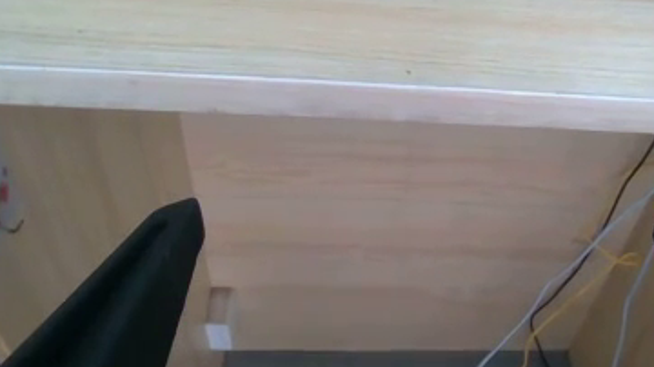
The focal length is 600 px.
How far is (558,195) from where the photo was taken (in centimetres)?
97.6

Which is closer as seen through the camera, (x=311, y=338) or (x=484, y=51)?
(x=484, y=51)

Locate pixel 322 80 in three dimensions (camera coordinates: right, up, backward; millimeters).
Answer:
(-1, 37, -229)

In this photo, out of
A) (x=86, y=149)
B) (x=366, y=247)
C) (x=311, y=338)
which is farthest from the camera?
(x=311, y=338)

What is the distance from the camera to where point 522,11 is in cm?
30.3

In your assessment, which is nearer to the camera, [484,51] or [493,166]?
[484,51]

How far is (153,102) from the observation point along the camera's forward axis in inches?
9.09

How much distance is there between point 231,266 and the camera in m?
1.092

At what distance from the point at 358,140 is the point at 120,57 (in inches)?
26.98

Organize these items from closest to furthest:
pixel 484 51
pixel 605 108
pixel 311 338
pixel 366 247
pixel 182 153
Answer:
pixel 605 108, pixel 484 51, pixel 182 153, pixel 366 247, pixel 311 338

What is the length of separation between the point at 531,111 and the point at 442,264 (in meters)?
0.886

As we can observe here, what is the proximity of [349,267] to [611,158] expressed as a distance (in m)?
0.483

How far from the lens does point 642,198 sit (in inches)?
37.67

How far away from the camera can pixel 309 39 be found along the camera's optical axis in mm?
259

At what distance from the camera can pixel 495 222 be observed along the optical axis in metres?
1.019

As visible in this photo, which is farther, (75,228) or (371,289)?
(371,289)

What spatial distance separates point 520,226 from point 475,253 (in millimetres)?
98

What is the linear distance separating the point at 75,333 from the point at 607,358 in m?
1.185

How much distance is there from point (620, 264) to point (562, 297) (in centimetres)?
13.7

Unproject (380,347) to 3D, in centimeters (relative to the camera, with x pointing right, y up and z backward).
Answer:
(11.5, -35.0, -126.0)

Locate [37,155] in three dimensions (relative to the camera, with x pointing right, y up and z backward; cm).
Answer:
(-21.0, 1.9, -47.0)

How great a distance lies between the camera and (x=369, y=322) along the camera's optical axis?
3.942 feet

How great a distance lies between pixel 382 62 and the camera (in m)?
0.244
